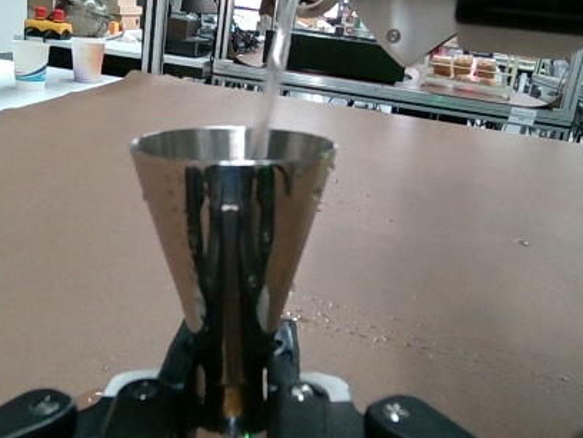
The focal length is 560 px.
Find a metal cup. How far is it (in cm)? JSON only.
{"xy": [233, 215], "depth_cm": 10.7}
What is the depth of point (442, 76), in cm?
207.7
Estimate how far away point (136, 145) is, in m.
0.117
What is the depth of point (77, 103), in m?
0.909
